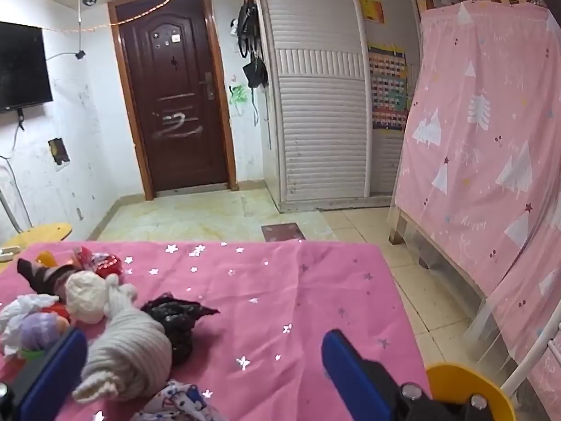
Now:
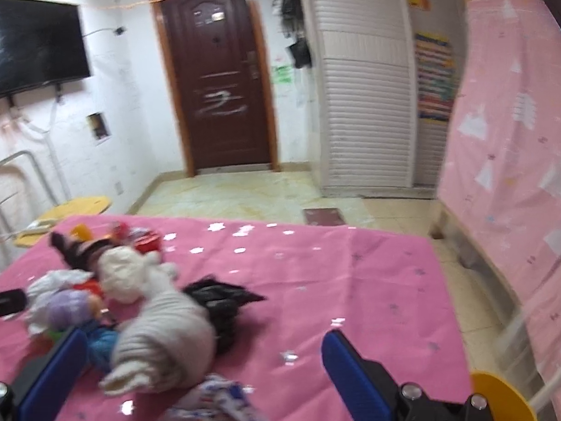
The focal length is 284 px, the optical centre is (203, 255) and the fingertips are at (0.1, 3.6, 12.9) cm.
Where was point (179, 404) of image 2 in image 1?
[144, 409]
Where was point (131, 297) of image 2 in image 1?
[95, 318]
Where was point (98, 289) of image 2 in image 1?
[64, 311]
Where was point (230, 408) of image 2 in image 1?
[191, 409]
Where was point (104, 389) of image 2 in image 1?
[77, 397]
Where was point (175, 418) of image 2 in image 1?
out of view
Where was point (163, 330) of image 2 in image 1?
[125, 343]
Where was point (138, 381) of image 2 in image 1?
[106, 388]
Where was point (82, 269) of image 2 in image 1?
[48, 293]
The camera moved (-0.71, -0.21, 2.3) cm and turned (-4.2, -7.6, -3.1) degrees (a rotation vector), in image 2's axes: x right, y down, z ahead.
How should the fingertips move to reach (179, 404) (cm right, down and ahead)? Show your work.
In image 1: (144, 409)
Lens distortion: too large to triangulate
Estimated depth ≈ 15.5 cm
Right of the camera ≈ -1.5 cm
Down from the camera ≈ 9.1 cm
From the fingertips = (right, down, depth) − fingertips = (-1.5, 9.1, 15.5) − (0.1, 3.6, 12.9) = (-1.6, 5.5, 2.6) cm
Between the fingers? no
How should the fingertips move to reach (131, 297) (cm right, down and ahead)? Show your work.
In image 1: (95, 318)
Lens distortion: small
With the camera's turn undone = (95, 318) rotated by (4.2, 7.6, 3.1) degrees = (135, 290)
Disparity in y = 290 − 297 = -7 px, too small to triangulate
Estimated depth ≈ 26.3 cm
Right of the camera ≈ -6.9 cm
Down from the camera ≈ 4.1 cm
From the fingertips = (right, down, depth) − fingertips = (-6.9, 4.1, 26.3) − (0.1, 3.6, 12.9) = (-7.0, 0.5, 13.4) cm
Between the fingers? no
